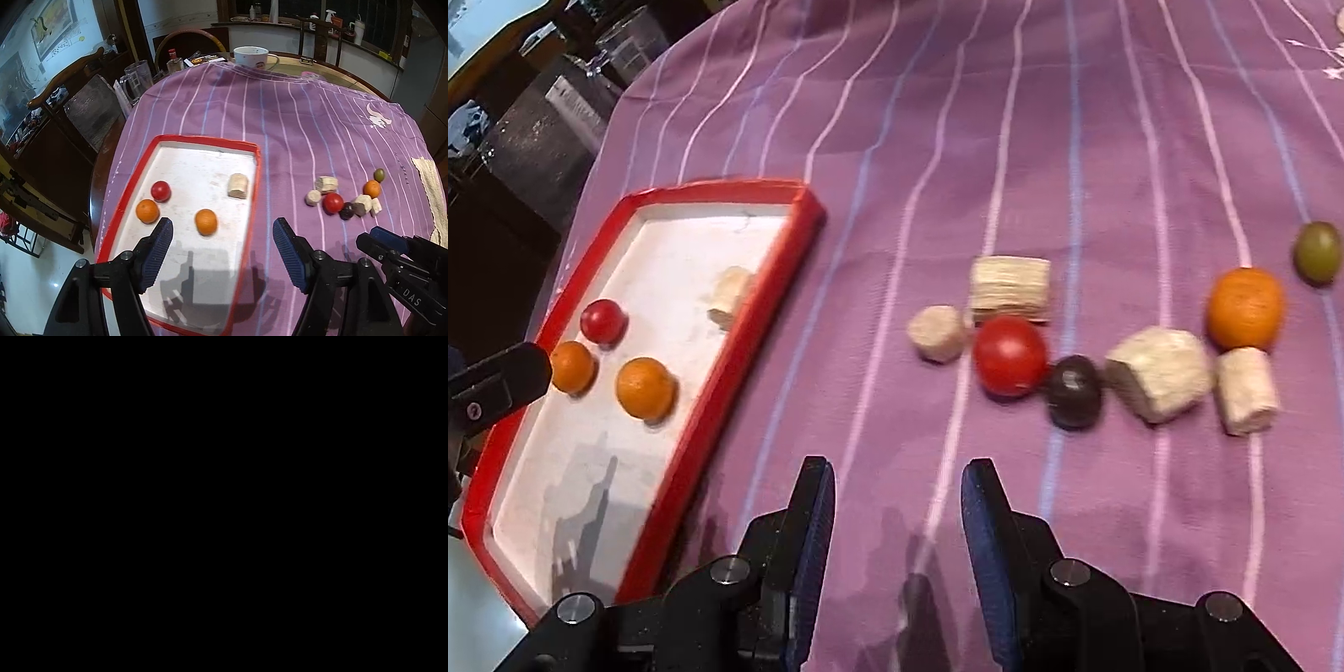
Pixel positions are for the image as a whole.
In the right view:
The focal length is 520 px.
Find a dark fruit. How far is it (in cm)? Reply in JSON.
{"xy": [1075, 391], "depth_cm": 18.0}
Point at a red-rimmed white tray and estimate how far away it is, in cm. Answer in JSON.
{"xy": [766, 296], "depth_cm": 26.1}
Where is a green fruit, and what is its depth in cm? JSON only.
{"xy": [1320, 252], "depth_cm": 16.7}
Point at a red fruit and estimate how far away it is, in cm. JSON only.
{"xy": [1009, 355], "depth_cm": 19.3}
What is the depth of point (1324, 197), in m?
0.191
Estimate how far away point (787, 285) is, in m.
0.289
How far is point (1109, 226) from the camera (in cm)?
23.1
